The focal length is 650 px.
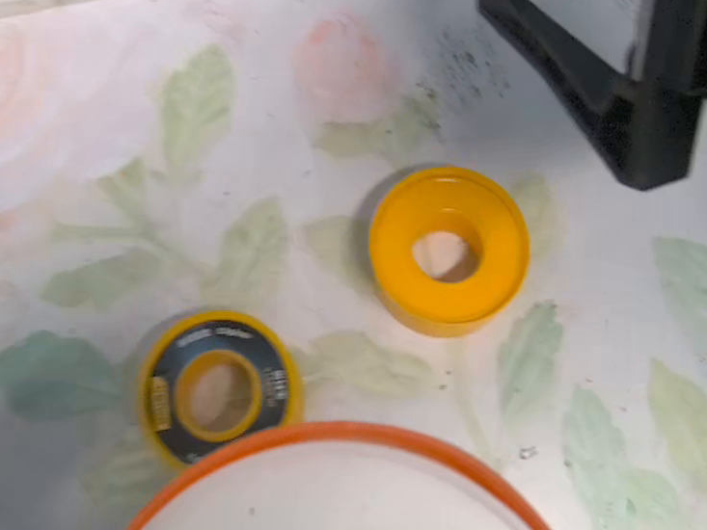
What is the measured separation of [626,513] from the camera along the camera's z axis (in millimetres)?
219

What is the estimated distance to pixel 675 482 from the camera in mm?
222

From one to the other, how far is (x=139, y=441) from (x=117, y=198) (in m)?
0.089

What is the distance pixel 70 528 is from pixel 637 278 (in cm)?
22.0

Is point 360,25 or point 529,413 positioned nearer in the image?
point 529,413

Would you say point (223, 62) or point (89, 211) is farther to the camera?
point (223, 62)

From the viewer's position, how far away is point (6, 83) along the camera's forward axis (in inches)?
10.52

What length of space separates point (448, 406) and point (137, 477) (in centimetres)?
11.2

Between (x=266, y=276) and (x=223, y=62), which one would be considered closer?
(x=266, y=276)

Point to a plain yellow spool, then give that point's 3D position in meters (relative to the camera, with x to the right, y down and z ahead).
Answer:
(491, 295), at (0.047, 0.011, 0.227)

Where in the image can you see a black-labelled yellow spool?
[170, 395]

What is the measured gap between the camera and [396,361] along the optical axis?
0.772 feet

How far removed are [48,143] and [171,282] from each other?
0.076 meters

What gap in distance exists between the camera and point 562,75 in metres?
0.163

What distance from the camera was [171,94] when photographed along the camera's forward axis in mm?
267

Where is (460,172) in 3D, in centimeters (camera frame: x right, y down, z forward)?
(3.8, -2.9, 23.7)

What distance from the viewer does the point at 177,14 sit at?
0.279 m

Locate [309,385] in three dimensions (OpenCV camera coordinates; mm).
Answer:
(-17, 42, 232)

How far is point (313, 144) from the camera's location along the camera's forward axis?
26.2 cm
